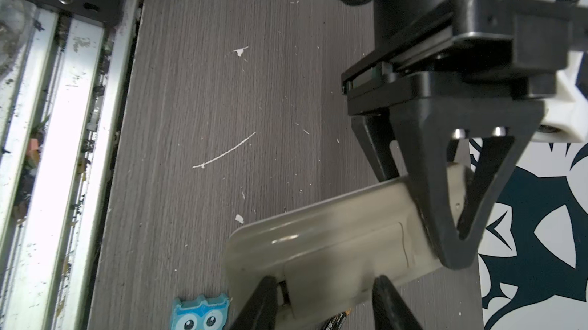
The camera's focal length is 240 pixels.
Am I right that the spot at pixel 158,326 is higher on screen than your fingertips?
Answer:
No.
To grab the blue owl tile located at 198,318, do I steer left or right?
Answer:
Left for the blue owl tile located at 198,318.
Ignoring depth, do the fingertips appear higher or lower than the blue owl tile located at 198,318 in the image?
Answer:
In the image, the fingertips appear higher than the blue owl tile located at 198,318.
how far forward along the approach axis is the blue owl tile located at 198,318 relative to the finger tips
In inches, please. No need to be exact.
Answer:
About 3 inches along the axis.
